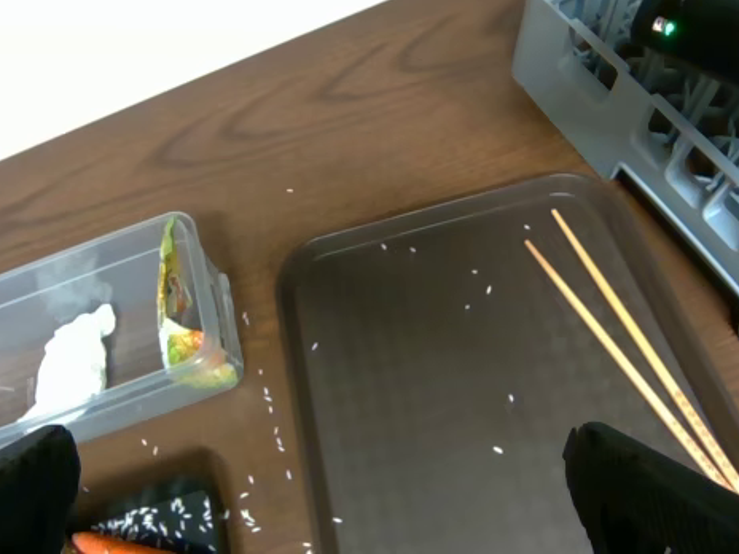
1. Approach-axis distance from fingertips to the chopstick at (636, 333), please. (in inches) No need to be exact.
10 inches
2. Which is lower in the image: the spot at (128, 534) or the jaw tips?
the spot at (128, 534)
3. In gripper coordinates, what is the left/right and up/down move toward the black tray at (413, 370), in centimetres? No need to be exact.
right: 7 centimetres, down: 18 centimetres
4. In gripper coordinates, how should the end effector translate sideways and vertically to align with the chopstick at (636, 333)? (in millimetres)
right: 234 millimetres, down: 142 millimetres
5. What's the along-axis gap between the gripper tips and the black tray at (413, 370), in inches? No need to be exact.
10 inches
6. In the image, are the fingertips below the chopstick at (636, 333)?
yes
